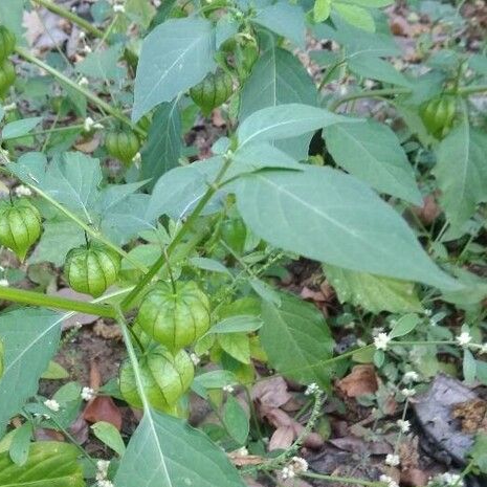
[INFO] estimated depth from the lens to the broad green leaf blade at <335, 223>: 269 mm
